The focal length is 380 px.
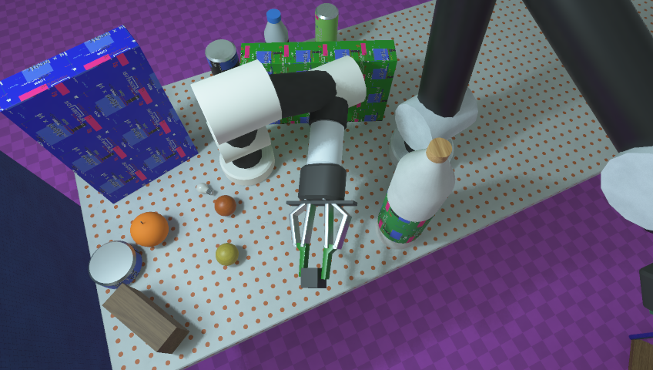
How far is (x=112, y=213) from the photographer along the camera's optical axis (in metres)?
0.778

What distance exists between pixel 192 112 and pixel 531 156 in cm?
78.0

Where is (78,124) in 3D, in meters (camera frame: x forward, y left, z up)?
(0.596, 0.387, 0.094)

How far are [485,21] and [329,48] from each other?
0.294 meters

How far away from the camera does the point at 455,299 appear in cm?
136.7

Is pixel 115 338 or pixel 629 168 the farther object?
pixel 115 338

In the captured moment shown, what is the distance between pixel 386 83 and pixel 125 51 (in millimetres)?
467

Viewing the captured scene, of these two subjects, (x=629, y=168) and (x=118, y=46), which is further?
(x=118, y=46)

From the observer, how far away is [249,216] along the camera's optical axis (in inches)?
30.68

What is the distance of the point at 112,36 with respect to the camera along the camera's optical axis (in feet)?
1.864

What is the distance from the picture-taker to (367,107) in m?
0.840

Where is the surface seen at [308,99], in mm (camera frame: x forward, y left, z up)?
(588, 28, 131)

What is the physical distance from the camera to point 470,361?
1279 mm

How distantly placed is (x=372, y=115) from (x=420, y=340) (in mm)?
846

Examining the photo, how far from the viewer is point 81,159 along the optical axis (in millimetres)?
649

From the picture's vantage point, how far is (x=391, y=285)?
1.385 meters

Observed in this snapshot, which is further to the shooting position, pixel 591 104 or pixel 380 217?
pixel 380 217
